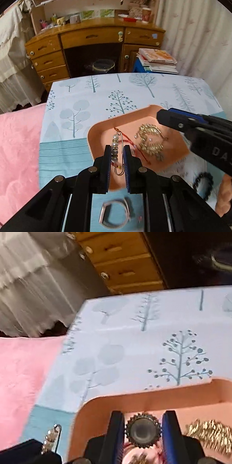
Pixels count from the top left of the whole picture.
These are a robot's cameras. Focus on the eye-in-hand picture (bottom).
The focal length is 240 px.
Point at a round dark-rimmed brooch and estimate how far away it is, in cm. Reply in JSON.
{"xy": [142, 430], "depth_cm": 12.7}
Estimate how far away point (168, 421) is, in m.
0.11
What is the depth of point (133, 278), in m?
1.14
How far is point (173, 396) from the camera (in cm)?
22.5
